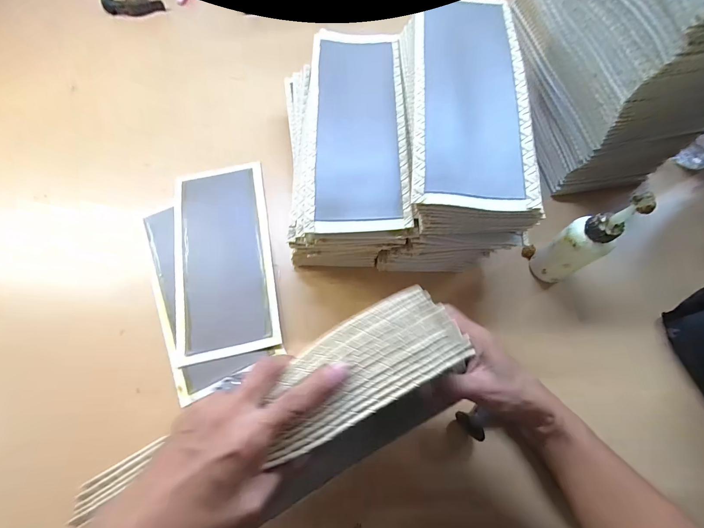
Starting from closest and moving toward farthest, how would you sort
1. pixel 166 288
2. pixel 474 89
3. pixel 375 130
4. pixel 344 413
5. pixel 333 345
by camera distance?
1. pixel 344 413
2. pixel 333 345
3. pixel 474 89
4. pixel 375 130
5. pixel 166 288

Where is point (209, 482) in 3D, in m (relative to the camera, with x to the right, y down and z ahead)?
(-0.079, 0.121, 0.174)

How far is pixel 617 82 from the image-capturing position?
311mm

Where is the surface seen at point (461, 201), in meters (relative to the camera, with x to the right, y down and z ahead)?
(0.095, -0.054, 0.274)

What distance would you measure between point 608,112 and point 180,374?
1.839 feet

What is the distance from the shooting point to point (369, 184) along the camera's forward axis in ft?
1.101

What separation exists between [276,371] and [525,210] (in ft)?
0.786

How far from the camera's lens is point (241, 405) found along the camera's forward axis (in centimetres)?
19.8

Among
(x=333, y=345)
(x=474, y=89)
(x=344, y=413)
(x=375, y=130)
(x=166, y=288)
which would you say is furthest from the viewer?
(x=166, y=288)

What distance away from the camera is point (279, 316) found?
39.5 cm

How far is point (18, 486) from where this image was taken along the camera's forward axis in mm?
623

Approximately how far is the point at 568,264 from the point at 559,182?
14.4cm

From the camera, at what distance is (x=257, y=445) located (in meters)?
0.188

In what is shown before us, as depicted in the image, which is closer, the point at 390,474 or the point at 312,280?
the point at 390,474

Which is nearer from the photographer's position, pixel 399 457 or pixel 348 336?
pixel 348 336

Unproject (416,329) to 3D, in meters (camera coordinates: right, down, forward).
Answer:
(0.045, 0.046, 0.223)

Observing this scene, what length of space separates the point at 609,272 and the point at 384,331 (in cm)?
39.8

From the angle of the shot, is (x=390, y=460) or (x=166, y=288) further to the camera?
(x=166, y=288)

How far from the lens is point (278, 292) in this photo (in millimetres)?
409

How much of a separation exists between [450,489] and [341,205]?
31.2 cm

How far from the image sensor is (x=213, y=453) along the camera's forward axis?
0.179 meters

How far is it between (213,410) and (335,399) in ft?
0.247

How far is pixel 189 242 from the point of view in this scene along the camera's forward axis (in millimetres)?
443
